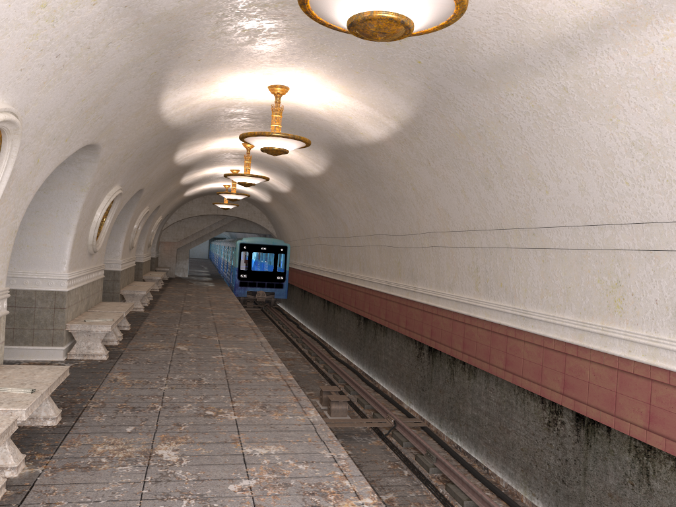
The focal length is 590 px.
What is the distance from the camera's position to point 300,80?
25.4 feet

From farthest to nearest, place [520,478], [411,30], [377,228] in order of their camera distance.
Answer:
[377,228]
[520,478]
[411,30]

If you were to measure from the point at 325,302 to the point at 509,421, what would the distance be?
1105 centimetres

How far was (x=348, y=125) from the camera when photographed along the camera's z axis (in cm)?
921

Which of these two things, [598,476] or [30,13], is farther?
[598,476]

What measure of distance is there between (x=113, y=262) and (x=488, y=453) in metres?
9.93

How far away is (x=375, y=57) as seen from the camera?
21.0ft

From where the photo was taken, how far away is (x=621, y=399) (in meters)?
5.36

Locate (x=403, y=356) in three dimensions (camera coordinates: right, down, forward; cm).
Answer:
(125, 197, 1116)

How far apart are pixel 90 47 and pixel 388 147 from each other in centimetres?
525

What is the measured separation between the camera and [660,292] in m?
4.93

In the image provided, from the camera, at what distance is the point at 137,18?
4.58 metres

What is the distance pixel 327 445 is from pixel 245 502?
1391 mm

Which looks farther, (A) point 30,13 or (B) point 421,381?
(B) point 421,381

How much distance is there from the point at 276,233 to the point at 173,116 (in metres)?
18.7

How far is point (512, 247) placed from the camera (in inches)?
281

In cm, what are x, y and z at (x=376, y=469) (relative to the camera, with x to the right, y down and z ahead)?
(52, 292, 791)

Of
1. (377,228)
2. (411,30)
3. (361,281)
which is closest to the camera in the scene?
(411,30)

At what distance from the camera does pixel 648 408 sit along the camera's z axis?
5.03m

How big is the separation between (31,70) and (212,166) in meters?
12.3

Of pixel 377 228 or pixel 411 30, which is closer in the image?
pixel 411 30

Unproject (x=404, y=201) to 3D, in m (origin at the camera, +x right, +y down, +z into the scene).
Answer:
(1.14, -0.90, 10.05)

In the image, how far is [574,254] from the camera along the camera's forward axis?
5.99 metres
